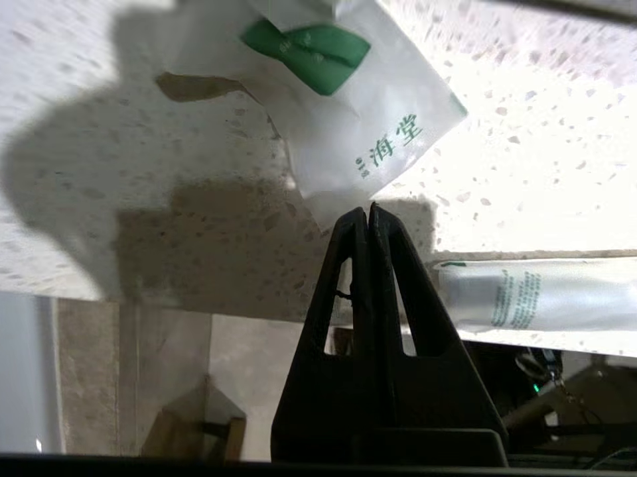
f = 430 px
Along the camera's viewing axis, the point at (70, 224) is 0.167 metres out.
The estimated distance from the point at (66, 423) to the point at (57, 321) is 0.149 metres.
Measured from the camera, the point at (92, 38) is 0.146 metres away.
The picture puts the point at (332, 52) at a depth of 0.119 metres.
